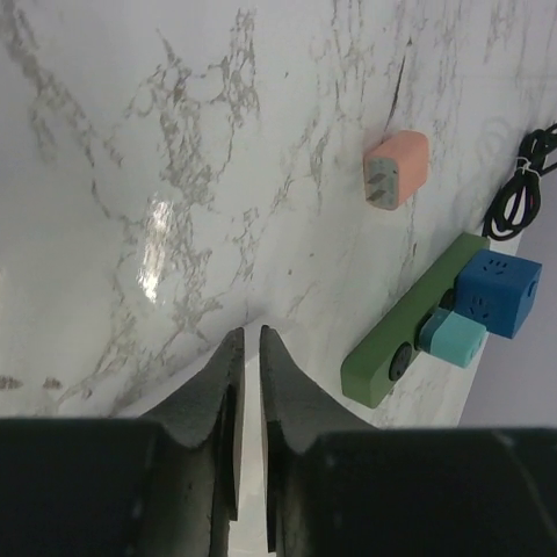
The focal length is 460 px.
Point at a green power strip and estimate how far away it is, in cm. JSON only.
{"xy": [380, 360], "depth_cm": 37.9}
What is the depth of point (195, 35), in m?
0.19
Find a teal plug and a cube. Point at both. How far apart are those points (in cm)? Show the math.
Teal plug: at (451, 337), depth ≈ 39.1 cm
Cube: at (498, 283), depth ≈ 42.1 cm
Difference in the image plane ≈ 7.3 cm
Depth difference = 42.1 − 39.1 = 3.0 cm
Straight-line distance = √(difference in the image plane² + depth difference²) = √(7.3² + 3.0²) = 7.9 cm
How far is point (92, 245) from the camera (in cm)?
18.7
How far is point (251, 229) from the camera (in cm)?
25.4
